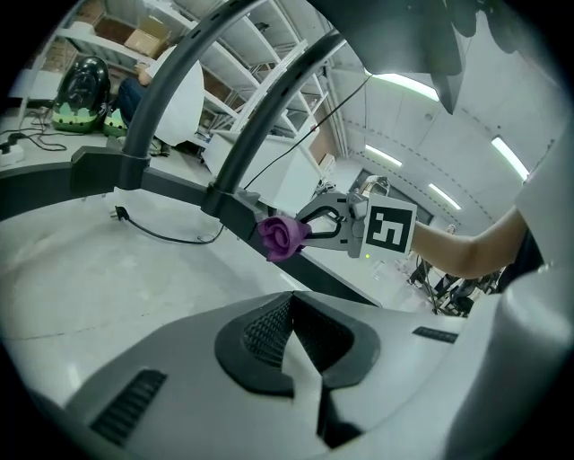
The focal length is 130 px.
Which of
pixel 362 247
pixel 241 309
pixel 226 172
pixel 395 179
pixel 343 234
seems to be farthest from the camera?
pixel 395 179

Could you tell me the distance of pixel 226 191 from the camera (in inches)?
10.51

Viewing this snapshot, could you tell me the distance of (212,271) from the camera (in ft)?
0.792

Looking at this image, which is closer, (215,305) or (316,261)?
(215,305)

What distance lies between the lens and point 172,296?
0.151 meters

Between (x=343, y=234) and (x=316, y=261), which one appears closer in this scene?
(x=343, y=234)

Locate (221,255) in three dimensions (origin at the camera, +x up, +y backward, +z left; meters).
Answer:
(-0.072, -0.295, 0.160)

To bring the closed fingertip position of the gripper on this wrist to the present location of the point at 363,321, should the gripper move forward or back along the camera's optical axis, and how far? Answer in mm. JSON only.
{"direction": "back", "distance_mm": 53}

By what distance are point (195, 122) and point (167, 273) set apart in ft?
3.049

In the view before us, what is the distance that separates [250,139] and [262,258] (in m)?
0.301

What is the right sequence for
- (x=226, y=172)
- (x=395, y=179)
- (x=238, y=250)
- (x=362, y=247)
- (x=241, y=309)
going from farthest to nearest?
(x=395, y=179) > (x=238, y=250) > (x=226, y=172) > (x=362, y=247) > (x=241, y=309)

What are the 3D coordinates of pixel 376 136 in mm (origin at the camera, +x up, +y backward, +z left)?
(2617, -3146, -2563)

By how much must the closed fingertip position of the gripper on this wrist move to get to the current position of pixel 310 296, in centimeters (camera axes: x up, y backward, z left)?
(0.0, 1.5, -0.9)

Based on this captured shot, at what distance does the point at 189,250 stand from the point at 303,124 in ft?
8.354

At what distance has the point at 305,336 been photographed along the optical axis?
0.279 feet

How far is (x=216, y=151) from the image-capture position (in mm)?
948

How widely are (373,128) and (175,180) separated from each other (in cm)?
454.5

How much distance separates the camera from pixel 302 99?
1.581m

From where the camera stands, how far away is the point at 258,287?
0.908 feet

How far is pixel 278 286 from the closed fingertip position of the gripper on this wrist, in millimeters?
227

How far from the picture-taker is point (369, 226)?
163 mm

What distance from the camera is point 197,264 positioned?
0.232 meters

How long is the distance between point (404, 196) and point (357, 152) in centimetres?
254.7

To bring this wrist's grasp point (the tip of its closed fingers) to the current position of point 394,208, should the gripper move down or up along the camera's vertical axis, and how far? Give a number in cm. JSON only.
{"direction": "up", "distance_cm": 7.3}

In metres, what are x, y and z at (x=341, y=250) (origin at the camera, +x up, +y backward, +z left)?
(-0.042, -0.217, -0.088)

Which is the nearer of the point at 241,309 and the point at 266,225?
the point at 241,309

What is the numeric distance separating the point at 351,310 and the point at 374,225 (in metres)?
0.126
